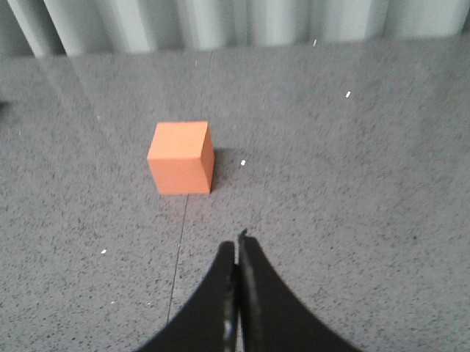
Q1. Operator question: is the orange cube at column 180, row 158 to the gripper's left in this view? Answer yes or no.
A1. yes

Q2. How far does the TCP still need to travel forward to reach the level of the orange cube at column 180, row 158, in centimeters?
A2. 26.2 centimeters

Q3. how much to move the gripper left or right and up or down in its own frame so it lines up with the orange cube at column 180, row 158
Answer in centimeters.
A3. 6.0 centimeters left; 5.4 centimeters down

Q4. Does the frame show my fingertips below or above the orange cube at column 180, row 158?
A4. below

